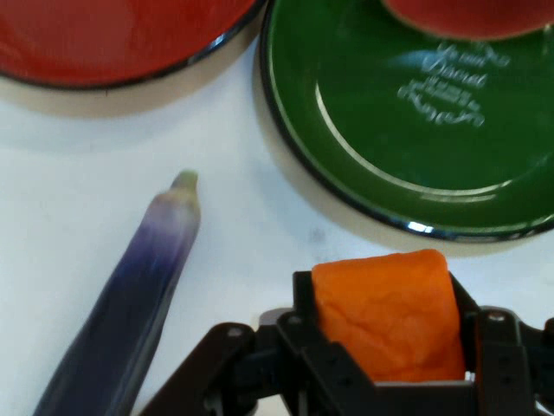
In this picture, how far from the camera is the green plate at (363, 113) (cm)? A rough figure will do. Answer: 32
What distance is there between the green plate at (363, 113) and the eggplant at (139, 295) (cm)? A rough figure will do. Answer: 17
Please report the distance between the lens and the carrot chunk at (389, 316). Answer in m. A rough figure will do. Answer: 0.15
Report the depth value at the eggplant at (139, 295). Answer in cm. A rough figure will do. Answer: 27
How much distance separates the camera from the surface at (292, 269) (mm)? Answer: 299
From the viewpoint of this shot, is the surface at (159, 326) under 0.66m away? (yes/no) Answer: Yes
